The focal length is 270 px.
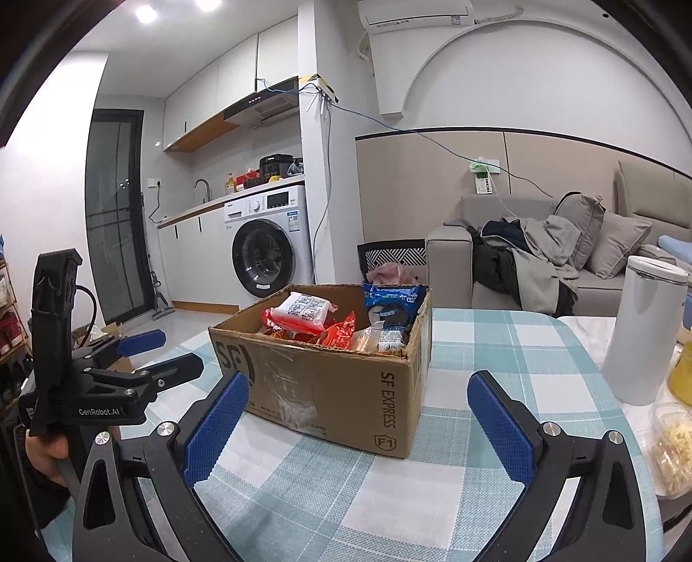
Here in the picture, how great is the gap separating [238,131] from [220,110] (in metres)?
0.45

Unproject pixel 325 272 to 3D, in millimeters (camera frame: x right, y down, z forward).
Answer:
(-228, -184, 1808)

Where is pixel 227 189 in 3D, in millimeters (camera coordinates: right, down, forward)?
(-1313, -1097, 2272)

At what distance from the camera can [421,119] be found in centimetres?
172.7

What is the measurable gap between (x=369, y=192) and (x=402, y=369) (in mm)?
2122

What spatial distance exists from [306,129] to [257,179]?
22.89 inches

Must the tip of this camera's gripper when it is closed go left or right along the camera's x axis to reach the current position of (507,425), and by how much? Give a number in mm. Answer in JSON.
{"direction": "right", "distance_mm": 48}

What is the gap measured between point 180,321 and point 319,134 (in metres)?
2.06

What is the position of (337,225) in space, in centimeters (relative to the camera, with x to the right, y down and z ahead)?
(-14.4, -50.7, 176.3)

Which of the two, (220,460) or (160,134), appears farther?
(160,134)

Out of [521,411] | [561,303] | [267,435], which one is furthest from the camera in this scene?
[561,303]

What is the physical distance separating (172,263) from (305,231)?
170.9 centimetres

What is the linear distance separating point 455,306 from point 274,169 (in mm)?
1604

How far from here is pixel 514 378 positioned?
29.4cm

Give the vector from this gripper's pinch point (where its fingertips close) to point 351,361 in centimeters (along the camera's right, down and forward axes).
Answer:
(-0.6, 0.7, 5.6)

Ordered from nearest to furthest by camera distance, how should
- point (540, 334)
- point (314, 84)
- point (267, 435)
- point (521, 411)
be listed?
point (521, 411), point (267, 435), point (540, 334), point (314, 84)

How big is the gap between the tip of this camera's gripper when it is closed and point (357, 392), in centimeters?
7.3

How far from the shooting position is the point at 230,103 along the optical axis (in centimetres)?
162.0

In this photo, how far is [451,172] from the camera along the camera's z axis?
1823 millimetres

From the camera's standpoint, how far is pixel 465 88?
149.8 centimetres

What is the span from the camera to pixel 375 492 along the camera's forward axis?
0.18 metres

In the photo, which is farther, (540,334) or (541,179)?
(541,179)

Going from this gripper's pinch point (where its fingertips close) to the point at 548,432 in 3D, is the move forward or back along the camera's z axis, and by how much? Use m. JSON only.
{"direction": "back", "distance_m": 0.070}

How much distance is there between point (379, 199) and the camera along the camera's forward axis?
2.08m

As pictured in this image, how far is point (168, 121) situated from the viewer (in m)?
1.86

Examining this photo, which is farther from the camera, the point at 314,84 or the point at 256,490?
the point at 314,84

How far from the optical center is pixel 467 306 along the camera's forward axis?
135.6cm
